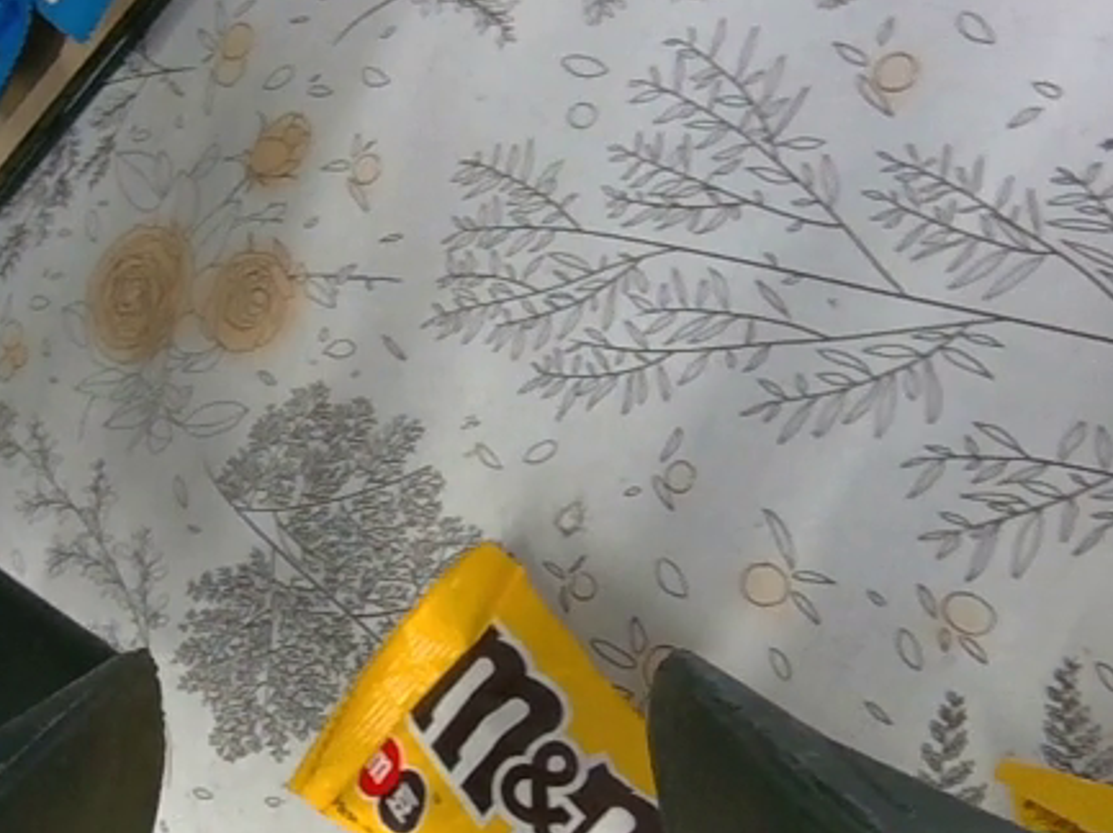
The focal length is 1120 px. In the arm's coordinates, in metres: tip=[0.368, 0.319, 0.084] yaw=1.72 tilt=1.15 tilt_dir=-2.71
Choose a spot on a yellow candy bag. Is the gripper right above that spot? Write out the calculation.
Yellow candy bag: pixel (476, 757)
Spot straight below the gripper: (585, 696)
Offset right in the picture ≈ -0.020 m
Offset up in the picture ≈ -0.010 m
Picture right, in the arm's axes = (cos(yaw), sin(yaw)) = (cos(1.72), sin(1.72)) = (-0.149, 0.989)
Picture up, in the arm's axes = (-sin(yaw), cos(yaw)) = (-0.989, -0.149)
Move = offset right · picture right + offset up · picture up = -0.020 · (-0.149, 0.989) + (-0.010) · (-0.989, -0.149) = (0.013, -0.018) m
Target = tip + move = (0.368, 0.319) + (0.013, -0.018) = (0.381, 0.301) m
Distance to move = √(0.013² + (-0.018)²) = 0.022 m
Lined up (within 0.02 m)? 0.022 ≥ 0.02, so no
